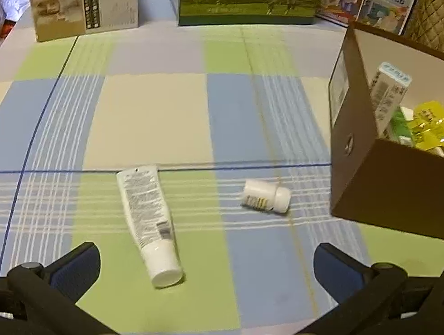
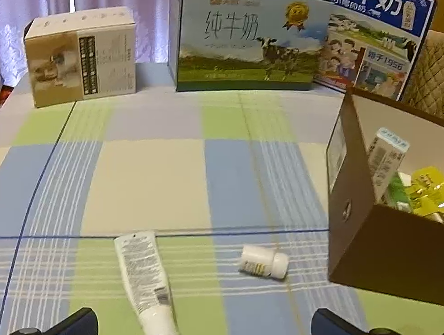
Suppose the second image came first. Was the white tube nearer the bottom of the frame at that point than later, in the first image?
Yes

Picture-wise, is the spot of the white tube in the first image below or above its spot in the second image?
Above

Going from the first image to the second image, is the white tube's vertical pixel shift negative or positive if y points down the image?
Positive

